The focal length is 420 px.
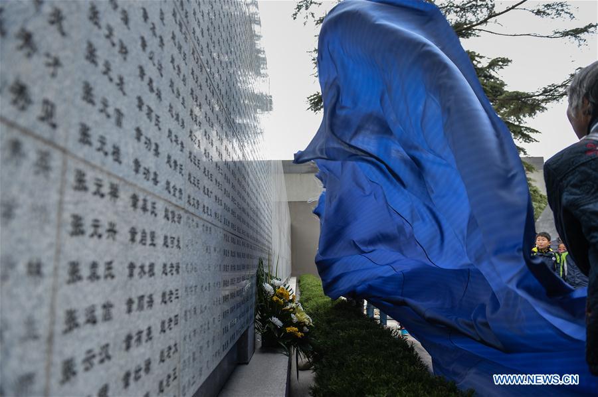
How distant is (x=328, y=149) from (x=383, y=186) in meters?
0.59

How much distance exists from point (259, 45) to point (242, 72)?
2.06 m

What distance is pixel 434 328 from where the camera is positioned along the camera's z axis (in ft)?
10.2

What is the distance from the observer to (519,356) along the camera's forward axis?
7.58 feet

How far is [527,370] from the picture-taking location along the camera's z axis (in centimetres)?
228

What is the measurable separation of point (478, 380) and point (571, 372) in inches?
28.8

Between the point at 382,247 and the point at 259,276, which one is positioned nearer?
the point at 382,247

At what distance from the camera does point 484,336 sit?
94.2 inches

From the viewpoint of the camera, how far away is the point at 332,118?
126 inches

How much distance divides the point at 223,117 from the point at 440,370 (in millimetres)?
2440

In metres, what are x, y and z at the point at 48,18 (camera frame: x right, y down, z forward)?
(-0.48, -0.35, 0.81)

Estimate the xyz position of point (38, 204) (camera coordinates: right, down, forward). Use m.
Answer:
(-0.48, 0.01, 0.78)

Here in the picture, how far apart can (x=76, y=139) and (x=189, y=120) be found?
39.6 inches

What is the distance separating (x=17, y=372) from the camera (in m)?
0.71

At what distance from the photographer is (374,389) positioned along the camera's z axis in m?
2.54

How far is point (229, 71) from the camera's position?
3266 millimetres

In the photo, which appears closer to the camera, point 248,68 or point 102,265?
point 102,265

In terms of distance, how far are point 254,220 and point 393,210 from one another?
2157 millimetres

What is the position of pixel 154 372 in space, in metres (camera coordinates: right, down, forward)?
(-0.47, 0.56, 1.36)

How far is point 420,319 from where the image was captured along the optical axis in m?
3.33

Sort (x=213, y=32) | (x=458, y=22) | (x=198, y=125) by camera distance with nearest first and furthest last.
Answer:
(x=198, y=125)
(x=213, y=32)
(x=458, y=22)

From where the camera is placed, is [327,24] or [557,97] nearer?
[327,24]

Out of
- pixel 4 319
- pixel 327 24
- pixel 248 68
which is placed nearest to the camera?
pixel 4 319
